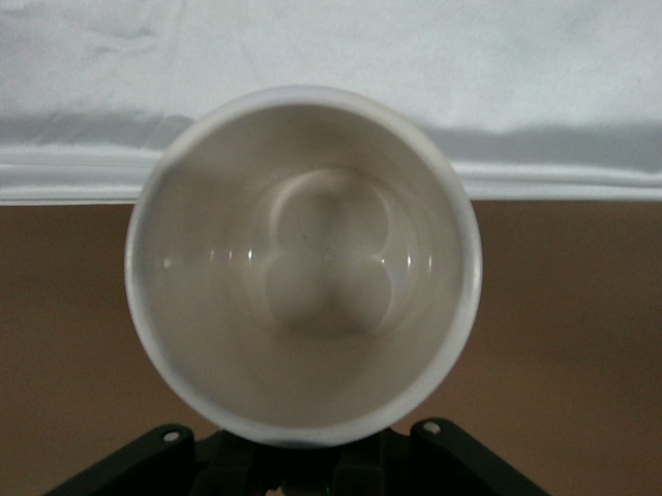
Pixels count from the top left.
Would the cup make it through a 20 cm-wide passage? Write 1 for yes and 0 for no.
1
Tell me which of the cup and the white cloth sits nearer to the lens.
cup
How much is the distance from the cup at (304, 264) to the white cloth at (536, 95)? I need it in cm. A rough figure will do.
21
